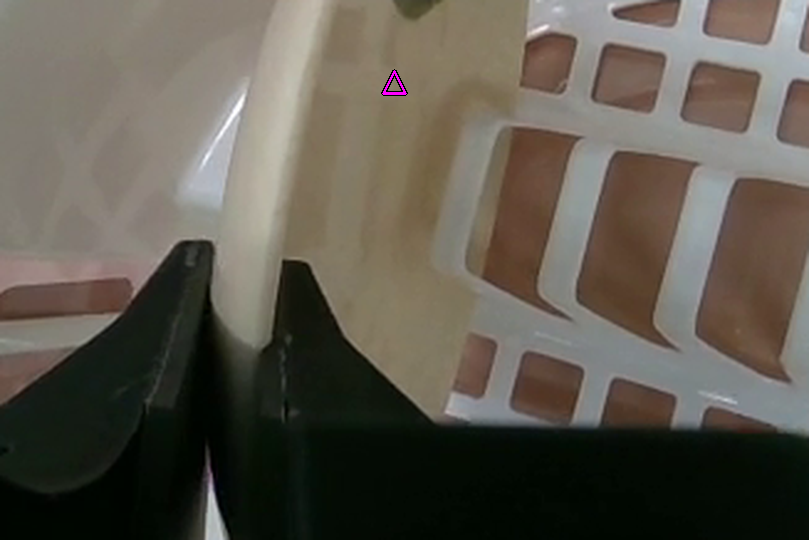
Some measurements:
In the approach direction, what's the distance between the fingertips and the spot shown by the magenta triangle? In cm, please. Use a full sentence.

Along the tool axis, the spot shown by the magenta triangle sits beyond the tool tip by 2.9 cm.

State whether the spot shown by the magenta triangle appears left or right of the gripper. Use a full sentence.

The side of the gripper that the spot shown by the magenta triangle is on is the right.

